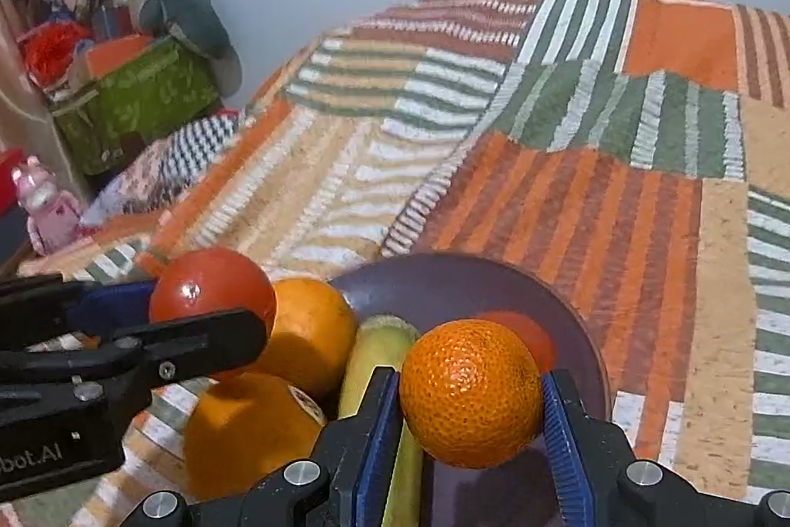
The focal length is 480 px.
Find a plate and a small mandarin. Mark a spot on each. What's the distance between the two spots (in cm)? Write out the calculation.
Plate: at (505, 289), depth ≈ 23.8 cm
Small mandarin: at (472, 394), depth ≈ 10.0 cm
Difference across the image ≈ 2.4 cm
Depth difference = 23.8 - 10.0 = 13.8 cm
Total distance = √(difference across the image² + depth difference²) = √(2.4² + 13.8²) = 14.0 cm
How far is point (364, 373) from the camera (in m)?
0.190
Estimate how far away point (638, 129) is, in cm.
33.8
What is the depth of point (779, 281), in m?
0.234
